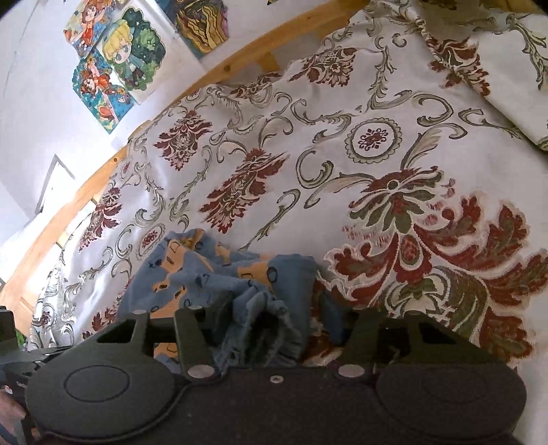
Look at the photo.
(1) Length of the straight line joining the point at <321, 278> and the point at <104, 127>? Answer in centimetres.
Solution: 117.7cm
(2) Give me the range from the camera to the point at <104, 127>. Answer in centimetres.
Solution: 86.6cm
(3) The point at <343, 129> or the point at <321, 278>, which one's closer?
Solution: The point at <321, 278>
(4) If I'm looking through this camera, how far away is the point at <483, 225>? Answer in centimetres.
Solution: 11.1cm
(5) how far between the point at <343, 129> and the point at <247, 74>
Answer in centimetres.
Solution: 52.4cm
